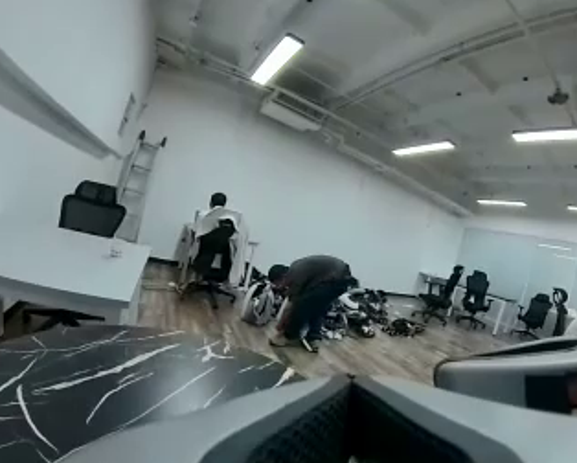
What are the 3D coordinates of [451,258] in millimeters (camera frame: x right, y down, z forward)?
(3871, 630, 5883)

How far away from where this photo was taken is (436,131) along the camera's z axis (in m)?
4.58

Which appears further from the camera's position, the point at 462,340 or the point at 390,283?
the point at 390,283

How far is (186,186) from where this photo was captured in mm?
4393

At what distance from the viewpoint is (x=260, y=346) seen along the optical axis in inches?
94.51

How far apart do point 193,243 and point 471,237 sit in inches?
236.80

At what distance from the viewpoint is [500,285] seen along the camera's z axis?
4.96 meters

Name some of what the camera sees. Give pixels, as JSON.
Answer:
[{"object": "tabletop", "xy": [57, 397]}]

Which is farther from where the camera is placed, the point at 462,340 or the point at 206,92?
the point at 206,92

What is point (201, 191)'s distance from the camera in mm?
4475

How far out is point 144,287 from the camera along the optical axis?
3216 millimetres

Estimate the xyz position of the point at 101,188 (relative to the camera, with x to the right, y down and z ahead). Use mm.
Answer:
(-1532, -354, 2145)

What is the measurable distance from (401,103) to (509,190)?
12.232ft

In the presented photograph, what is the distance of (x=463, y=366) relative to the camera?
0.12m

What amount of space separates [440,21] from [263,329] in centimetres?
368.6

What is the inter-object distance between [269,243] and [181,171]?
1848 millimetres

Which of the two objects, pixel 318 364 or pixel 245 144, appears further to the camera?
pixel 245 144

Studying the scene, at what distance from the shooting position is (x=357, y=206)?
5452 mm
